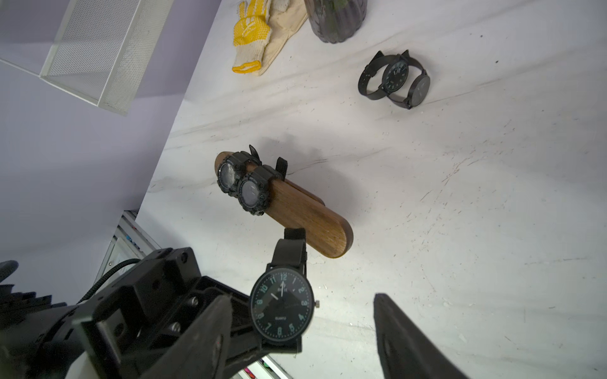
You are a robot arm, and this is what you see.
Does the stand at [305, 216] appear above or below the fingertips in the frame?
above
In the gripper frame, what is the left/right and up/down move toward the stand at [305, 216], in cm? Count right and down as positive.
[+0.6, +6.9]
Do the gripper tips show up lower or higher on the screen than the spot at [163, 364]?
higher
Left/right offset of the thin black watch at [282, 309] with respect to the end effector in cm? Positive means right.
-1.1
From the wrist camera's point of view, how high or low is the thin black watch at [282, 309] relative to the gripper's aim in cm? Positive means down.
+3.4
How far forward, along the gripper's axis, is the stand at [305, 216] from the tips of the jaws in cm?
16.7
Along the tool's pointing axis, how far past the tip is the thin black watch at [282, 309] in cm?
2.3
